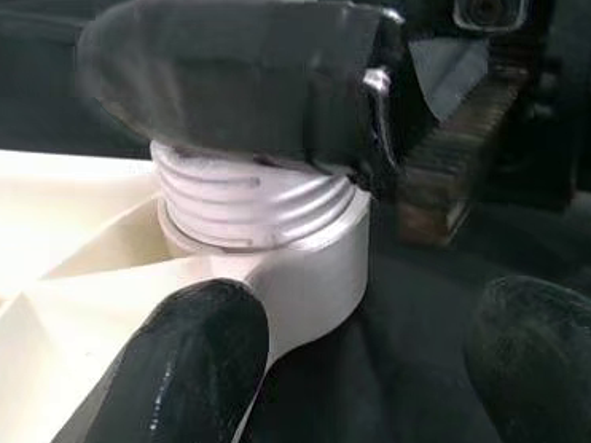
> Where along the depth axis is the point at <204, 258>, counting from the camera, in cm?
approx. 13.9 cm
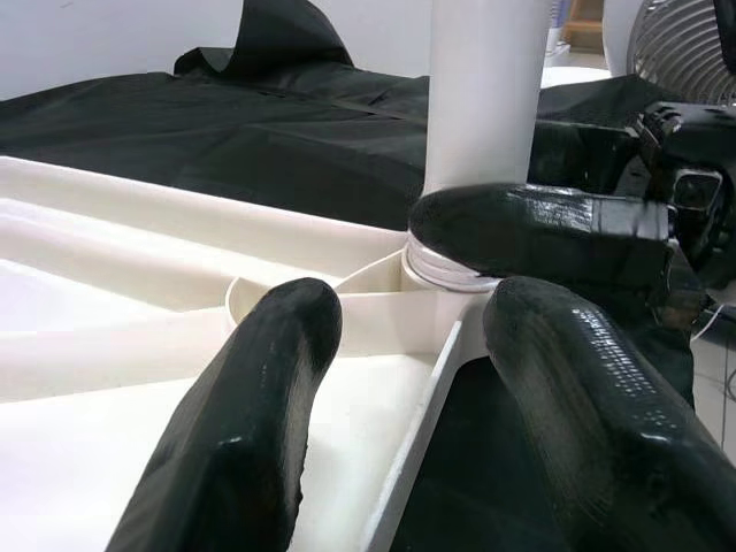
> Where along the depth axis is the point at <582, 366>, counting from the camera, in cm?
approx. 6.5 cm
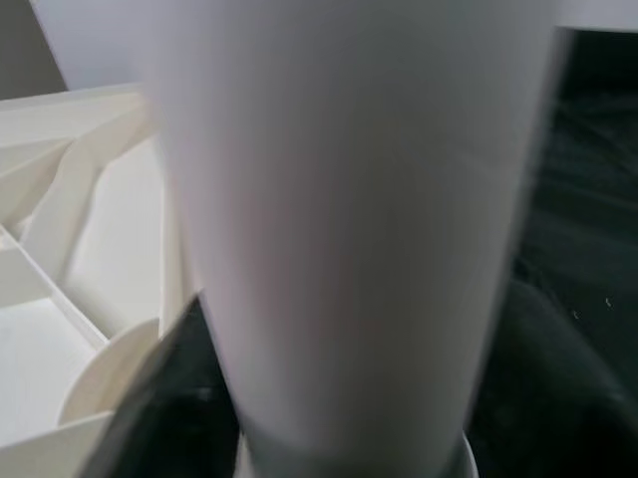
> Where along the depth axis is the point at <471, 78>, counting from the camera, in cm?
approx. 5.5 cm
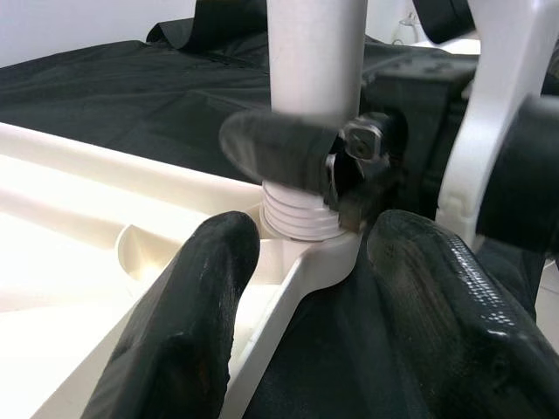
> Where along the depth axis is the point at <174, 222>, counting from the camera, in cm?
approx. 19.3 cm
